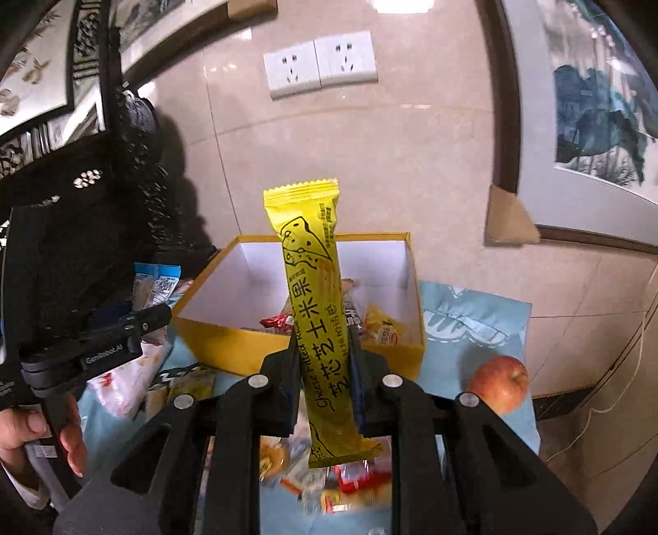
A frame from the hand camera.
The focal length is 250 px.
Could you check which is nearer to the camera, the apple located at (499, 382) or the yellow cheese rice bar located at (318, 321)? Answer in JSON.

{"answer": "yellow cheese rice bar"}

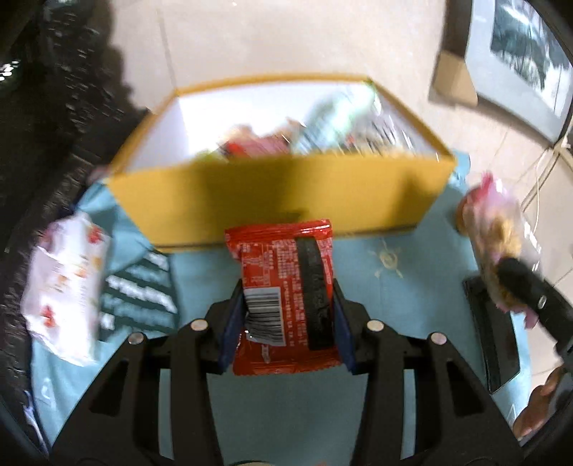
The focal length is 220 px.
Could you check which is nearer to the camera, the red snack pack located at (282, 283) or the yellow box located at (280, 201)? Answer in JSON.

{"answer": "red snack pack"}

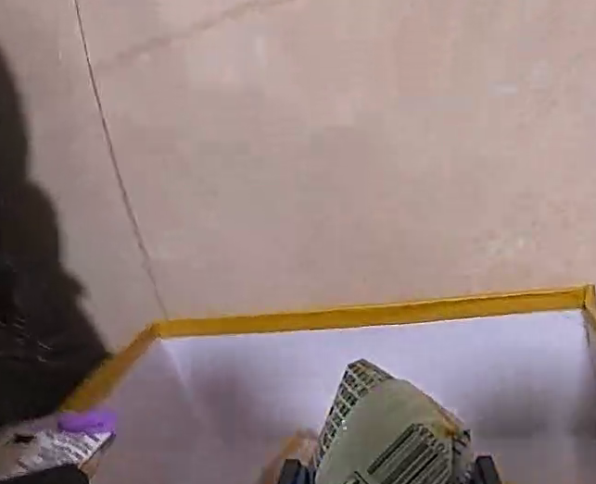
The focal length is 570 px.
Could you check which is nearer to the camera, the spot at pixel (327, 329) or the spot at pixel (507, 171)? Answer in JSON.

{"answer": "spot at pixel (507, 171)"}

